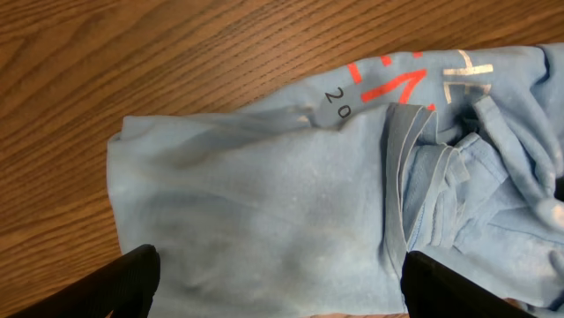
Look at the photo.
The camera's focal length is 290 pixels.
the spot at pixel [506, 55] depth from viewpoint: 21.6cm
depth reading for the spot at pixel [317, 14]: 22.6cm
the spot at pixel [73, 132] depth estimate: 21.1cm
